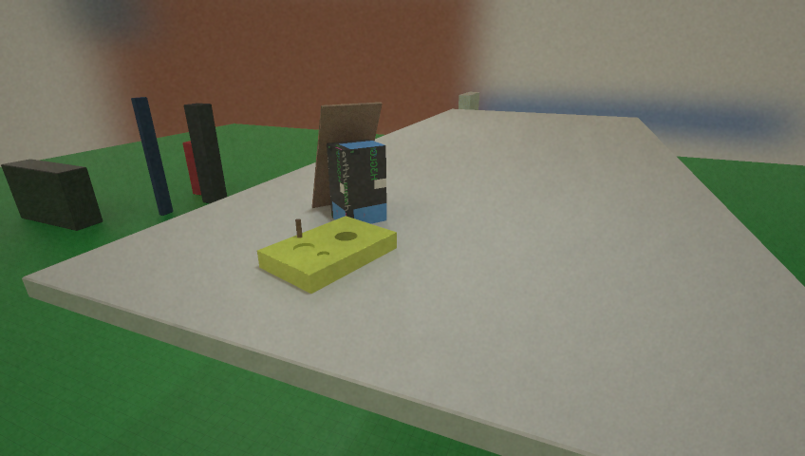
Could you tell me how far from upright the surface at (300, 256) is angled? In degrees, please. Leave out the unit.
84
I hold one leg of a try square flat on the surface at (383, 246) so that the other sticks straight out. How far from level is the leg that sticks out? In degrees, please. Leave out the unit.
0
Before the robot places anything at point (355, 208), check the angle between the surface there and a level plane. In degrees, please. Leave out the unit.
90
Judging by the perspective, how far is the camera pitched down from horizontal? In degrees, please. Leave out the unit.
23
